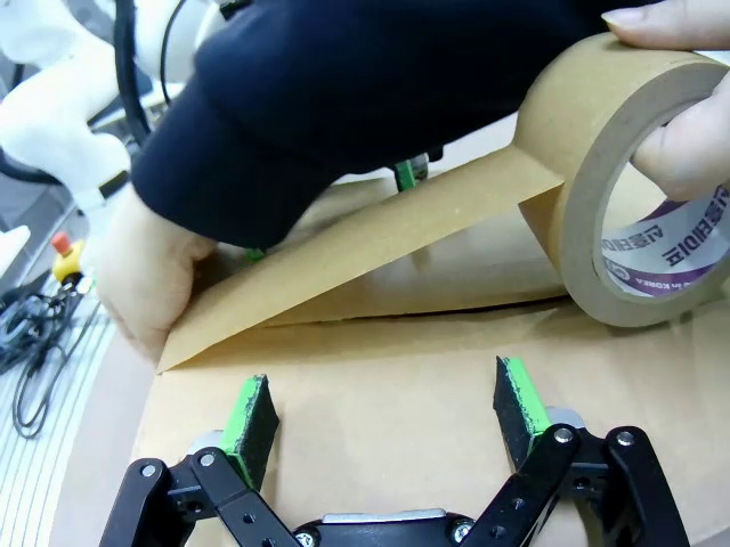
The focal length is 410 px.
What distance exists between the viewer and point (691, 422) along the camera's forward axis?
0.107m

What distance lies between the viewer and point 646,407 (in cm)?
11.8

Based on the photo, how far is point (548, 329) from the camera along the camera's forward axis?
0.154 m

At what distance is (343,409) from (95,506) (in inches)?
9.86

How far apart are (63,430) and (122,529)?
0.533 meters

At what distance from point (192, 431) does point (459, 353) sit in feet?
0.360

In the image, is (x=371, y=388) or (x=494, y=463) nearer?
(x=494, y=463)

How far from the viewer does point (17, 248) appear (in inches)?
26.81

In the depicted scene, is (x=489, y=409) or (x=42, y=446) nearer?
(x=489, y=409)

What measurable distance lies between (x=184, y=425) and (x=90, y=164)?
0.500m

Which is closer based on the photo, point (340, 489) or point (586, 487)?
point (586, 487)

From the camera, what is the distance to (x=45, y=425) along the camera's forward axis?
0.451 m

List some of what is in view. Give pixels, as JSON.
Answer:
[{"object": "tape roll", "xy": [639, 193]}]

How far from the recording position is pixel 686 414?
110 mm

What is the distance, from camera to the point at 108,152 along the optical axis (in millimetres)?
494

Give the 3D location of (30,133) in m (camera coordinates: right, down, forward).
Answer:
(-0.419, -0.187, 0.371)

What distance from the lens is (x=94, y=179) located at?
0.490m

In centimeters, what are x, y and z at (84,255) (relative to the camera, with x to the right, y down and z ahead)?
(-48.1, -4.7, 59.8)
